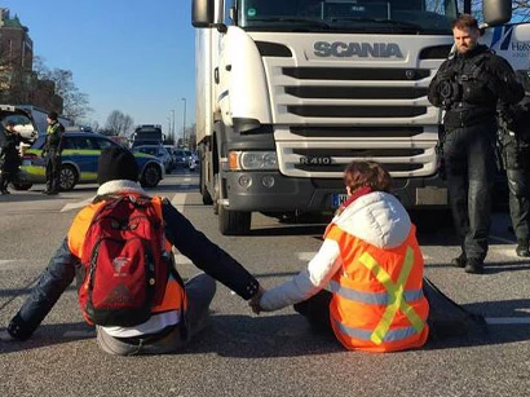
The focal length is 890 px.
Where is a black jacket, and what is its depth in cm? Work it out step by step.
Pixel: (75, 270)
Edges: (8, 325), (225, 252)
Span in the image = √((225 - 8)² + (325 - 252)²) = 229 px
Physical span ≈ 104.9 cm
Depth = focal length · physical span / span in the image = 890 · 104.9 / 229 = 407.7 cm
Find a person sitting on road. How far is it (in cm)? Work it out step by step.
Pixel: (160, 272)
Edges: (52, 256), (261, 290)
Span in the image = √((261 - 52)² + (290 - 256)²) = 212 px
Physical span ≈ 93.1 cm
Depth = focal length · physical span / span in the image = 890 · 93.1 / 212 = 390.8 cm
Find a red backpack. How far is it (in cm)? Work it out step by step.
Pixel: (124, 263)
Edges: (116, 325), (133, 195)
Span in the image = √((133 - 116)² + (325 - 195)²) = 131 px
Physical span ≈ 53.2 cm
Depth = focal length · physical span / span in the image = 890 · 53.2 / 131 = 361.4 cm
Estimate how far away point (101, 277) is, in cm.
358.9
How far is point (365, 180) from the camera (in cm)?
414.3
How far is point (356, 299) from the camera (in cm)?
394.7
